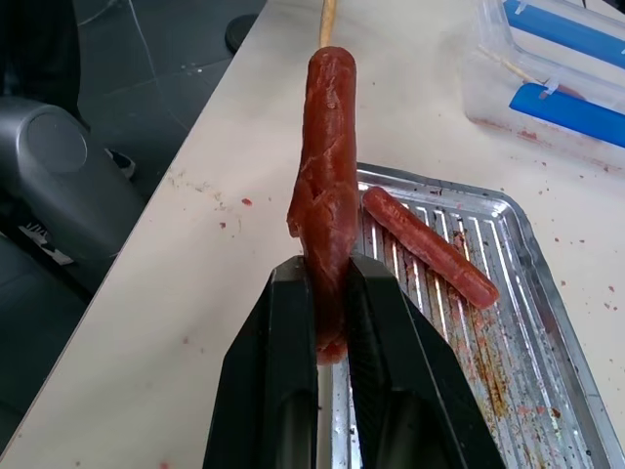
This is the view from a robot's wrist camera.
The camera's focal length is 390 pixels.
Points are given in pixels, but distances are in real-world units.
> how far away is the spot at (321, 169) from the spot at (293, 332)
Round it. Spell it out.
Four centimetres
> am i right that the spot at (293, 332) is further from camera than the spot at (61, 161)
Nope
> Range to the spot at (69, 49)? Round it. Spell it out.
Eighty-four centimetres
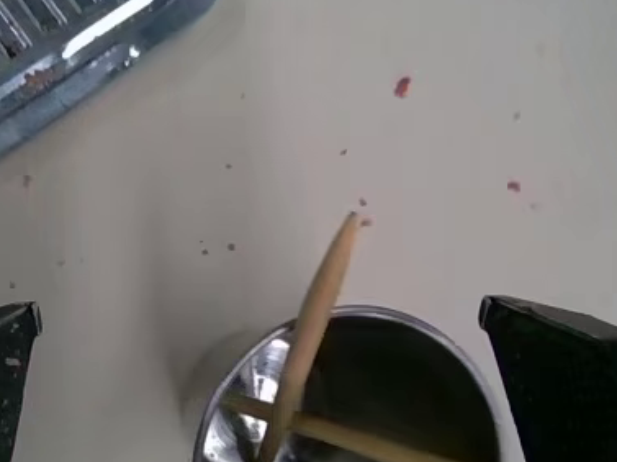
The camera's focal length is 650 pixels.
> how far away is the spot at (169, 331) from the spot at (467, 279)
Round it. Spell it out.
Eleven centimetres
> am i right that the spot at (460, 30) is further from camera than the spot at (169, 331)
Yep
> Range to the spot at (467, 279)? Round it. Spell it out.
Twenty-four centimetres
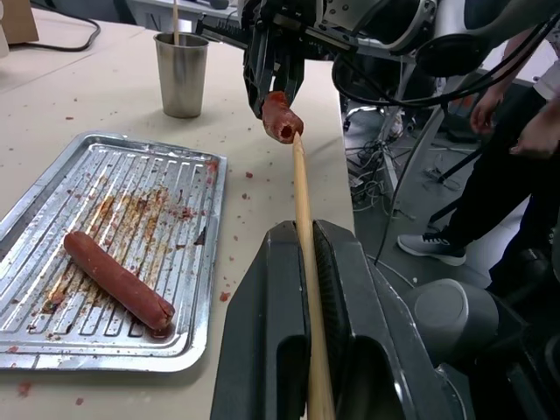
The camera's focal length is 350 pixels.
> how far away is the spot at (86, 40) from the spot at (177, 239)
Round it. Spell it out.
Fifty-seven centimetres
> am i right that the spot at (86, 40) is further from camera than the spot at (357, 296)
Yep
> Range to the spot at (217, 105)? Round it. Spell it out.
Forty-eight centimetres
